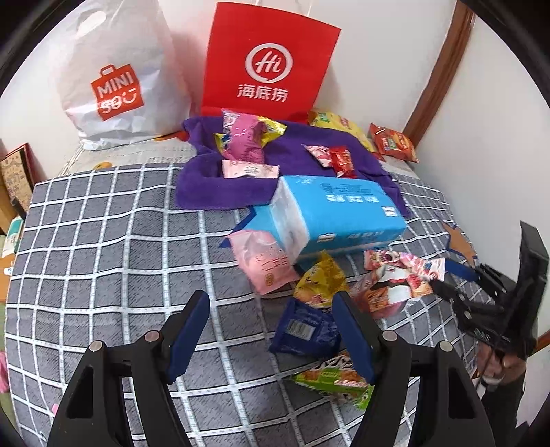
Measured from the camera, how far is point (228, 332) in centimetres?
16.7

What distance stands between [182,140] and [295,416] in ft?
1.415

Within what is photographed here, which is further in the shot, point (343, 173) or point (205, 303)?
point (343, 173)

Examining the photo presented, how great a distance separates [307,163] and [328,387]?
33.1cm

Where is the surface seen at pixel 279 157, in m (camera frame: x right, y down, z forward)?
(0.014, -0.138, 0.342)

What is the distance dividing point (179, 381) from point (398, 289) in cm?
20.2

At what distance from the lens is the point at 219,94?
320mm

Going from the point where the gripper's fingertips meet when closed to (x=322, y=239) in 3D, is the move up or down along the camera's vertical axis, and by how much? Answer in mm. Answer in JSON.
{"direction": "up", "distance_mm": 34}

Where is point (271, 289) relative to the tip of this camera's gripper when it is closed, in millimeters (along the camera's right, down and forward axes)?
(0, 10, 53)

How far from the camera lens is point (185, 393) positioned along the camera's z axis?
12.6 centimetres

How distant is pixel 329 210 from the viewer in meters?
0.205

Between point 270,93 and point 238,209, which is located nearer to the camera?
point 238,209

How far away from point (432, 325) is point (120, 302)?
369mm

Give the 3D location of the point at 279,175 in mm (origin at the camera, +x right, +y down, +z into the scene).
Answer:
(13, -94, 306)

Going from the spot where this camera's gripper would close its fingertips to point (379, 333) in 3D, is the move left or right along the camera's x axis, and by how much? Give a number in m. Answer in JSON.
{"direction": "right", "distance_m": 0.045}

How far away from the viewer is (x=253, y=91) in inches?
13.00

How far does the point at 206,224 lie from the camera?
0.232m

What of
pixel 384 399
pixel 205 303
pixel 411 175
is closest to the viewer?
pixel 384 399

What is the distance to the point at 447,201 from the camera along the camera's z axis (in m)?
0.506

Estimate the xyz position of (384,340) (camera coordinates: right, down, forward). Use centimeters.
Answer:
(4.4, 4.0, 6.7)

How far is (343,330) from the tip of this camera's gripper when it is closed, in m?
0.054

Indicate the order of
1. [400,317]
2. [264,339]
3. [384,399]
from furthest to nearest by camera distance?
[400,317] > [264,339] > [384,399]

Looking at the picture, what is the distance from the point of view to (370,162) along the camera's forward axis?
370 millimetres

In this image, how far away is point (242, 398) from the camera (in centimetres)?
13.5

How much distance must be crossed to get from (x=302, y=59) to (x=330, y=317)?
41.5 cm

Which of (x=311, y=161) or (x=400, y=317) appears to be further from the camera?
(x=311, y=161)

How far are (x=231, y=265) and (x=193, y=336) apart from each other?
0.128 meters
